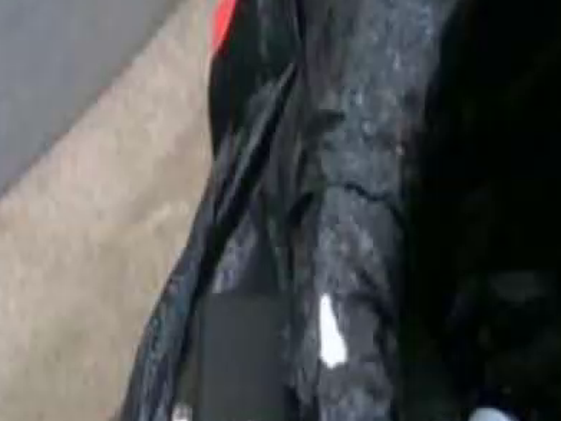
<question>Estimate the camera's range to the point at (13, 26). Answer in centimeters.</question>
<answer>51.4 centimeters</answer>
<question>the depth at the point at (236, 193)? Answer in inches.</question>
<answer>5.8 inches</answer>
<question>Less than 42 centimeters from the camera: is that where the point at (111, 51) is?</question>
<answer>no</answer>
